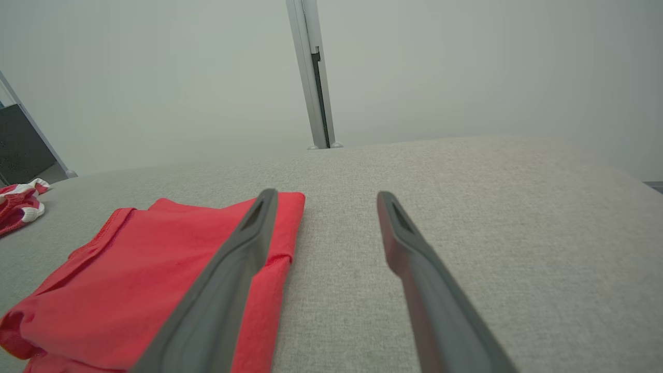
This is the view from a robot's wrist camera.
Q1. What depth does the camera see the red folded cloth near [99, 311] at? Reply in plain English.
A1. Estimated at 16.7 cm.

